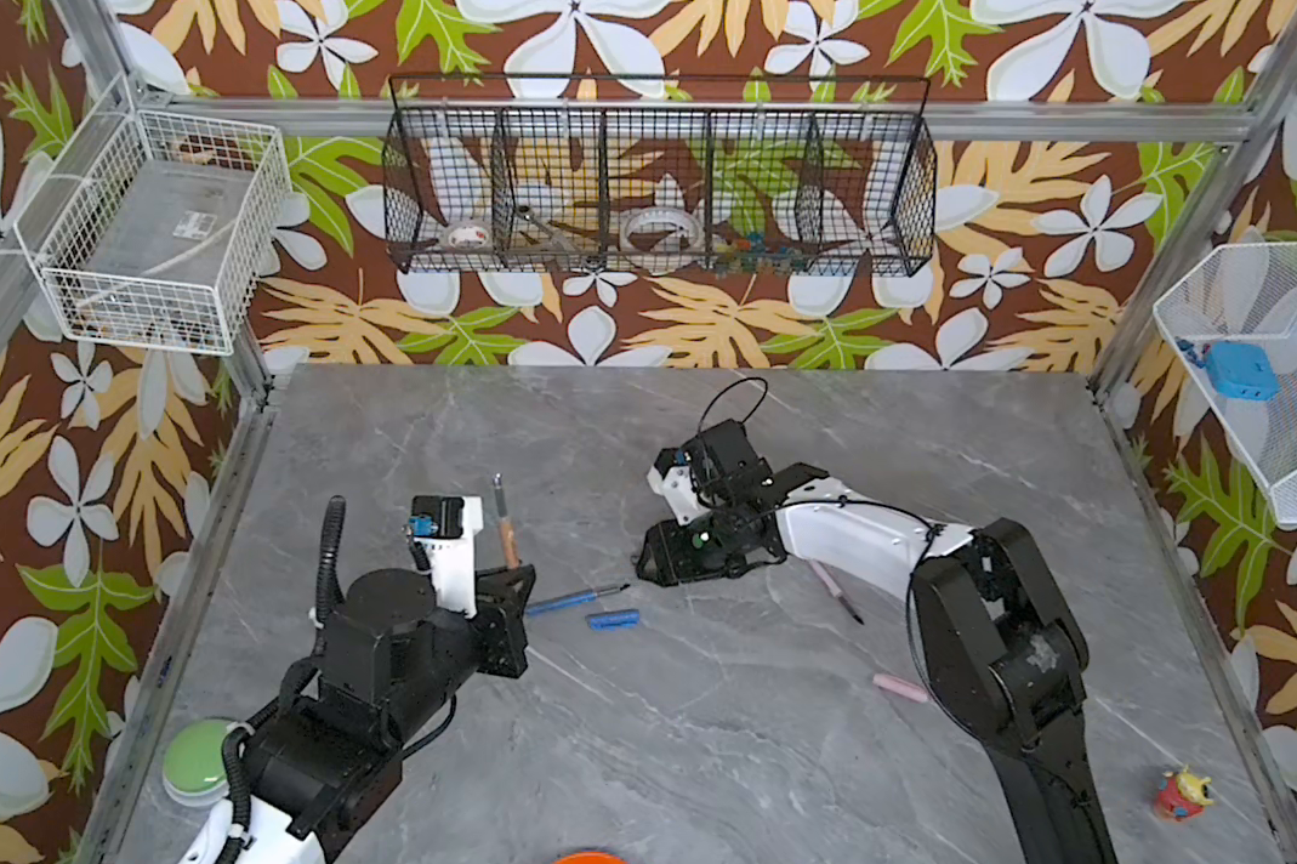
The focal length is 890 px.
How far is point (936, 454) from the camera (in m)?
1.150
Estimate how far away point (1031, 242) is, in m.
1.093
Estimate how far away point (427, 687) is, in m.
0.616
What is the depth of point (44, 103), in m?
0.829
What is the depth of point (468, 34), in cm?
89.4
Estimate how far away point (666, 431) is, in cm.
117.9
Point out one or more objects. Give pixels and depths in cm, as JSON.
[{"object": "blue object in basket", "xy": [1235, 367], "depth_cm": 87.2}, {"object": "black wire basket", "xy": [502, 176], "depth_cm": 98.5}]
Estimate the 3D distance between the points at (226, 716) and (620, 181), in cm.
71.2
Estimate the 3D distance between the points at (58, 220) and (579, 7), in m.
0.521
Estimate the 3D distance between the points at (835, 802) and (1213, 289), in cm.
74.5
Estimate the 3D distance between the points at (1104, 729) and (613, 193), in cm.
77.8
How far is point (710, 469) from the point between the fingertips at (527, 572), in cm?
21.6
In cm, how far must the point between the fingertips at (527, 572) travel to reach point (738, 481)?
22.3
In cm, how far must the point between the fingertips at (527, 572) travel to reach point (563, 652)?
23.4
